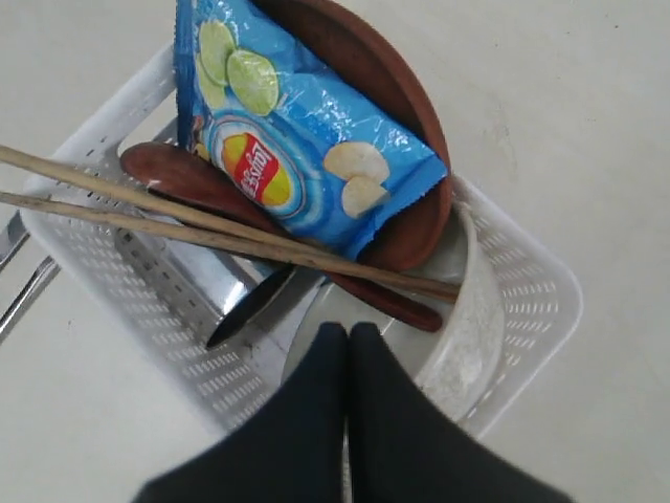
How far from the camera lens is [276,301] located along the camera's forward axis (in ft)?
0.996

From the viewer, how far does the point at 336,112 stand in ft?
0.677

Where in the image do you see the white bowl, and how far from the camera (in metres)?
[471, 335], 0.191 metres

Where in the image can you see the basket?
(523, 304)

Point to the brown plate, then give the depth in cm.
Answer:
(356, 53), 20.2 cm

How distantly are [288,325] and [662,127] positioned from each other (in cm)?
24.9

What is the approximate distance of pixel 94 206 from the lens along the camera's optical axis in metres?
0.252

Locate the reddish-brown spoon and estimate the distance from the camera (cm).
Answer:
[179,173], 25.3 cm

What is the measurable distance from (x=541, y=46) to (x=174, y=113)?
9.26 inches

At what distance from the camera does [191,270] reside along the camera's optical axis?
0.255 meters

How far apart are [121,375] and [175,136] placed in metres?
0.145

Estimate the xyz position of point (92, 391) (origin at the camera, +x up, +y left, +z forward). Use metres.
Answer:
(-0.095, 0.144, 0.310)

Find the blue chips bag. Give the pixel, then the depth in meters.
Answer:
[305, 126], 0.212 meters

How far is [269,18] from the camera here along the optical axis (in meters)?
0.217

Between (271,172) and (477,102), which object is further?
(477,102)

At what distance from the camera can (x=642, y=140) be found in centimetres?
30.7

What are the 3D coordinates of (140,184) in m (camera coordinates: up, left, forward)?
(0.023, 0.096, 0.257)

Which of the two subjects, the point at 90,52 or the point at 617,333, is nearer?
the point at 617,333

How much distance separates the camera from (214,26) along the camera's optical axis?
213mm

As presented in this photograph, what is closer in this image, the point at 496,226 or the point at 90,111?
the point at 496,226

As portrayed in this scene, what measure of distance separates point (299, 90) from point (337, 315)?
0.463 ft

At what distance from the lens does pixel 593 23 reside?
1.056ft
